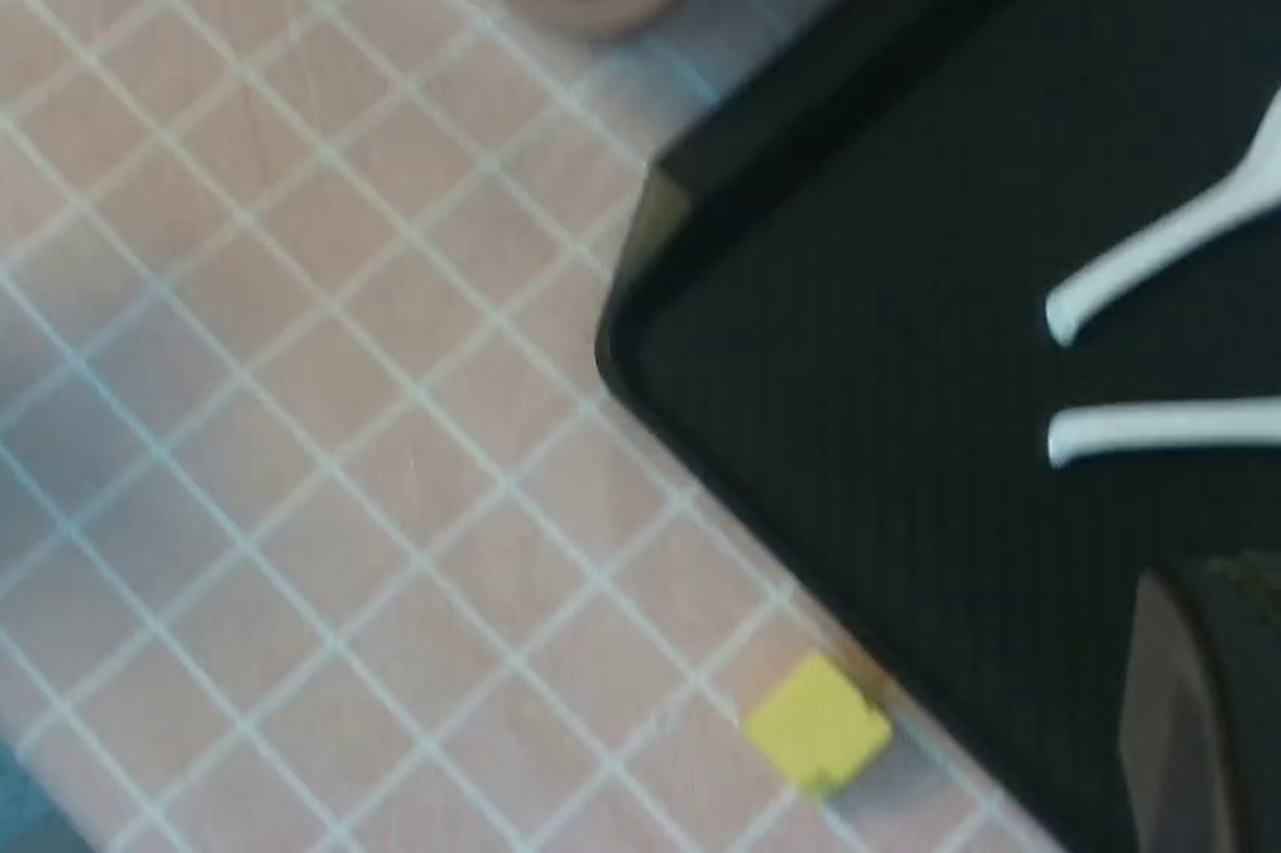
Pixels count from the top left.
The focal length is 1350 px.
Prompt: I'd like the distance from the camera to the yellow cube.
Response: 16.6 inches

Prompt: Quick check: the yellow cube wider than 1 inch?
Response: yes

